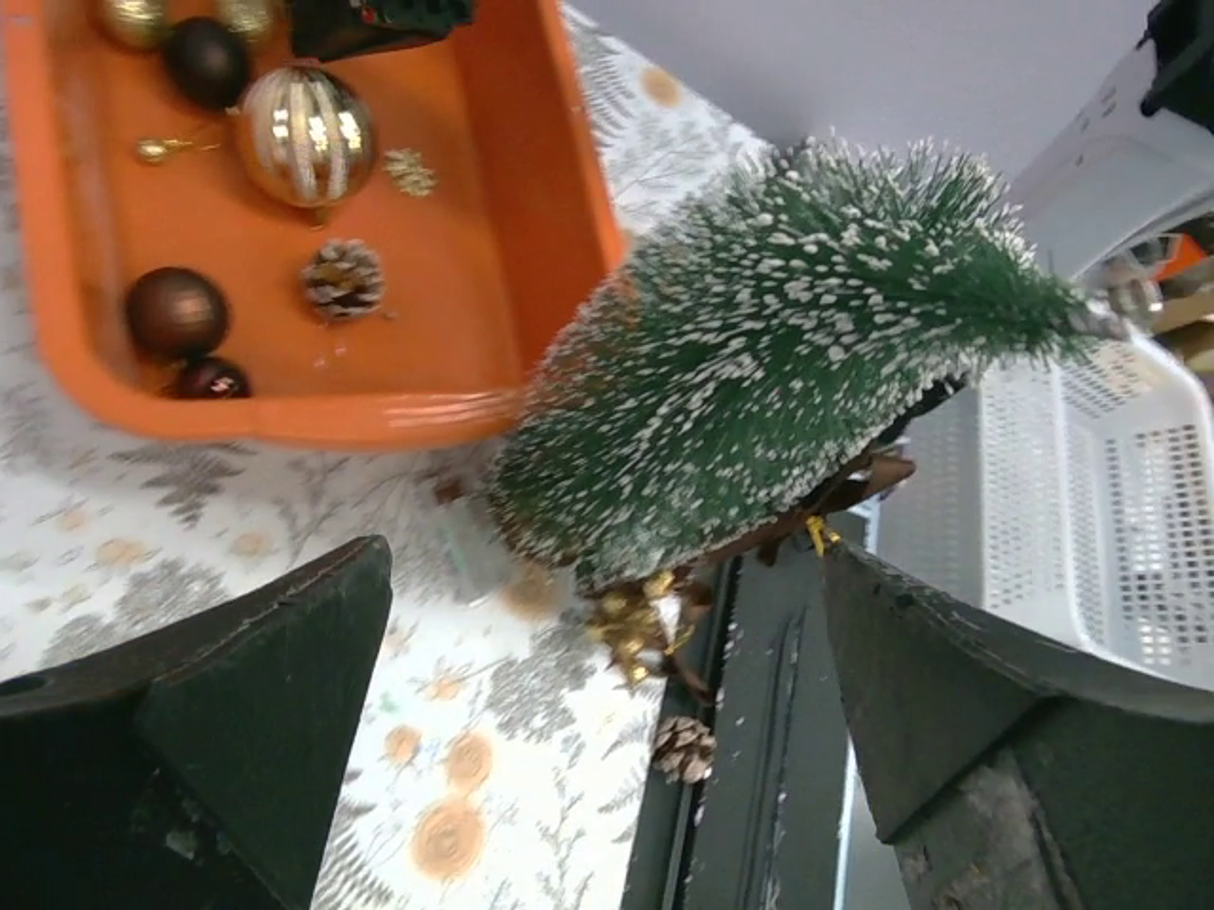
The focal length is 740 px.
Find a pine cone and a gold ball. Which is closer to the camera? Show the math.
Pine cone: pixel (685, 744), depth ≈ 46.4 cm
Gold ball: pixel (306, 131), depth ≈ 39.7 cm
Comparison: 39.7 < 46.4
Closer: gold ball
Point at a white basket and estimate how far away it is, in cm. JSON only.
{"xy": [1051, 507], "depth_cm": 59.2}
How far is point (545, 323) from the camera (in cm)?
47.2
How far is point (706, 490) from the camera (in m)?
0.245
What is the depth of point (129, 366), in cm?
35.8
